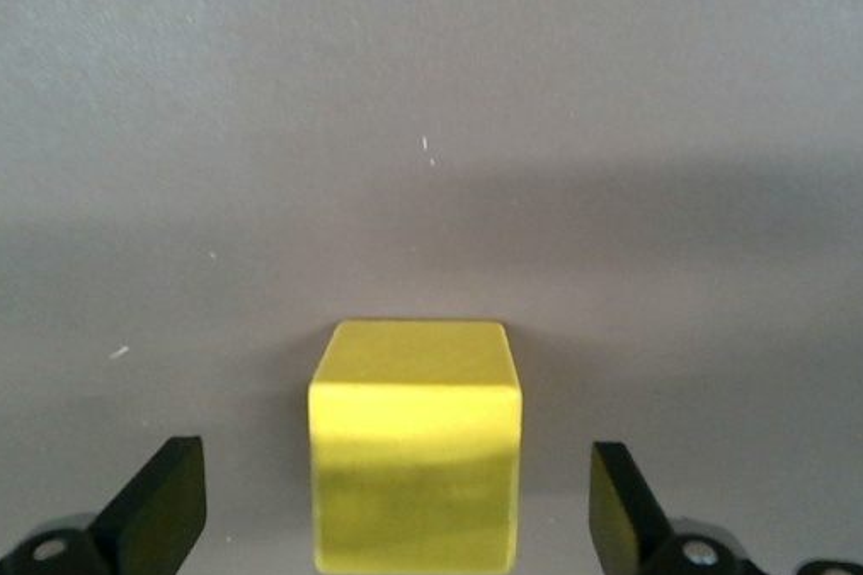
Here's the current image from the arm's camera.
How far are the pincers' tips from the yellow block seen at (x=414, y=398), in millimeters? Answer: 24 mm.
